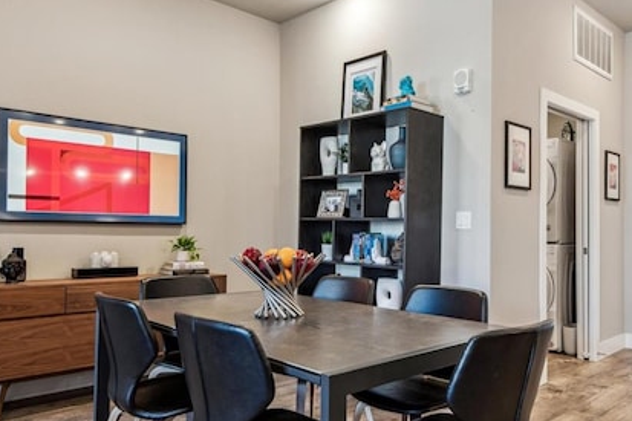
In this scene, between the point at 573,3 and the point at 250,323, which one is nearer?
the point at 250,323

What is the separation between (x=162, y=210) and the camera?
4.16m

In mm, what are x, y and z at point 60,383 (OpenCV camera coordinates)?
(-1701, 1163, 3662)

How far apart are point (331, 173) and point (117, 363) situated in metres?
2.55

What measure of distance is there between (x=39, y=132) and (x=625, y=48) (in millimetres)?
5045

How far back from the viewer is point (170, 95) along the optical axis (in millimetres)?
4308

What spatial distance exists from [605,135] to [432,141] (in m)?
2.11

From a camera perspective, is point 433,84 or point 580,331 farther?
point 580,331

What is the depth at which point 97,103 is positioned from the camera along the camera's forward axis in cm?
394

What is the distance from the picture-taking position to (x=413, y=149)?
346 cm

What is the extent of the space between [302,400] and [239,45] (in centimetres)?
339

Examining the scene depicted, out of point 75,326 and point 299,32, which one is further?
point 299,32

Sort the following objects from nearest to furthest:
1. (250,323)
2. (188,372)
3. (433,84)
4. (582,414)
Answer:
(188,372), (250,323), (582,414), (433,84)

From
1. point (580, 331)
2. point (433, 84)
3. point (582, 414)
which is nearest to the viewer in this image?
point (582, 414)

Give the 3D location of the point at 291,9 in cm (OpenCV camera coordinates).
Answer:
(-20, -174, 476)

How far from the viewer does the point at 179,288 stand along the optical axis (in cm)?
285

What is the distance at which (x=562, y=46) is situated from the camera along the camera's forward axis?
13.4 feet

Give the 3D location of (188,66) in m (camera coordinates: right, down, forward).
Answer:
(-1.00, -1.15, 4.42)

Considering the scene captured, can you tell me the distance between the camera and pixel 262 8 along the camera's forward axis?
474 cm

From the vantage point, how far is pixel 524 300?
11.8ft

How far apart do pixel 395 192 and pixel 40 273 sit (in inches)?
95.3

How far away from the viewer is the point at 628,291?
4.85m

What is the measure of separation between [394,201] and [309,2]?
1.99 metres
